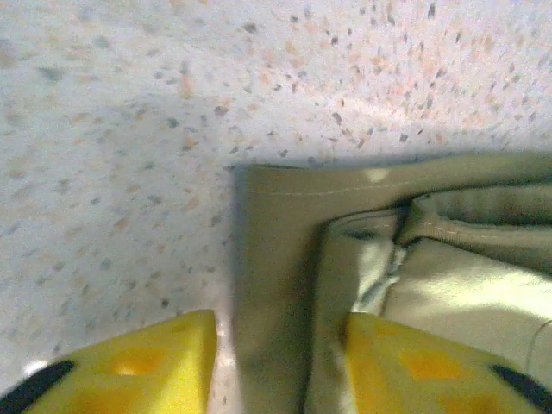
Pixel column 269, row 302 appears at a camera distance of 10.3 cm.
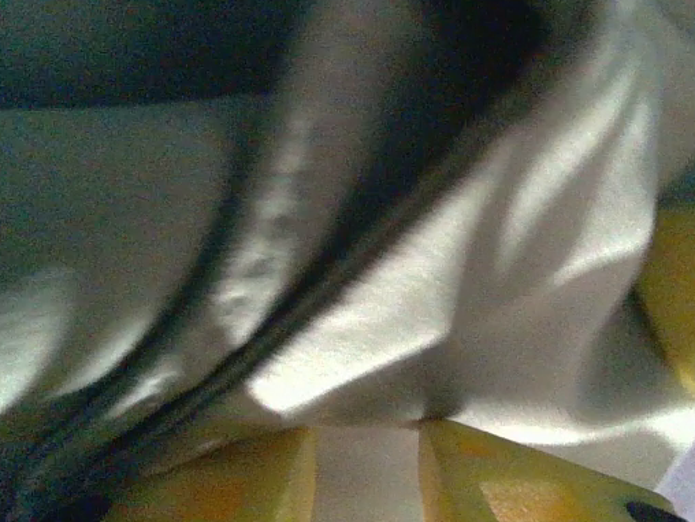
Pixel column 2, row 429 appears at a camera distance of 6.2 cm.
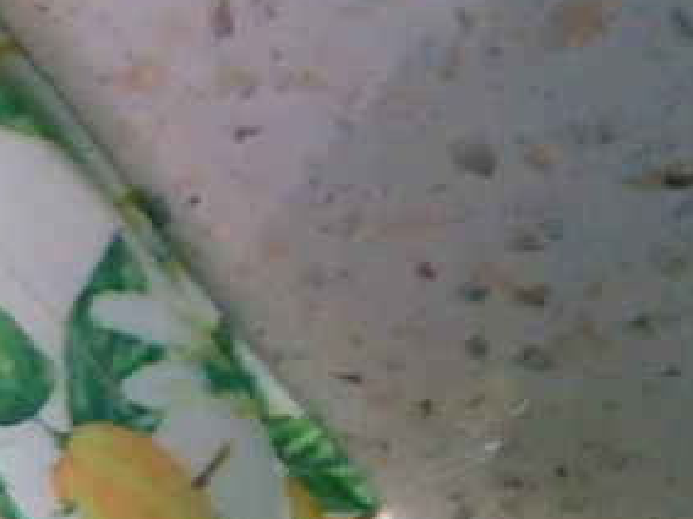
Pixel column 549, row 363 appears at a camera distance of 7.2 cm.
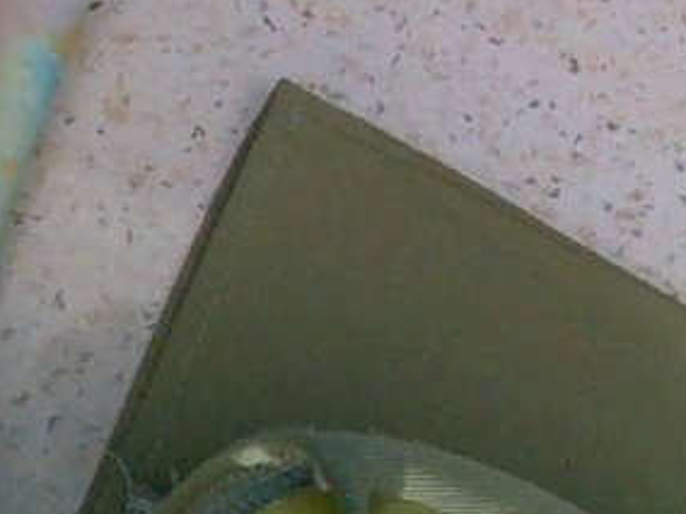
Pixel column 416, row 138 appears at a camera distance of 22.7 cm.
